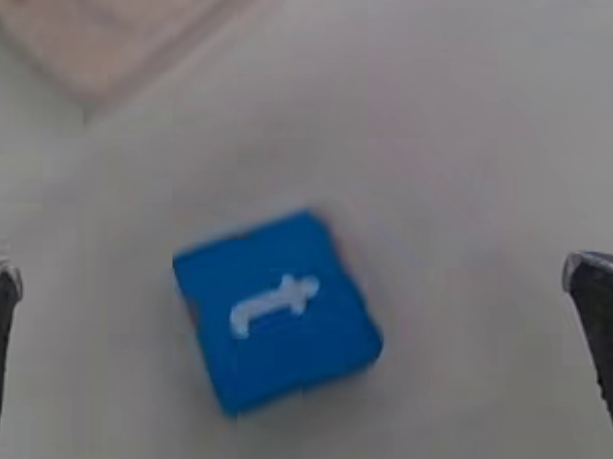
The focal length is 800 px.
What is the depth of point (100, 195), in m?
0.160
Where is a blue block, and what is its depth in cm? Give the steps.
Location: (281, 311)
Edge pixels: (200, 337), (352, 281)
Apparent size = √((352 - 200)² + (337 - 281)²) = 162 px
Physical size ≈ 2.8 cm
Depth = focal length × physical size / apparent size = 800 × 2.8 / 162 = 13.8 cm
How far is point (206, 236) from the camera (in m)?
0.154
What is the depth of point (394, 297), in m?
0.146
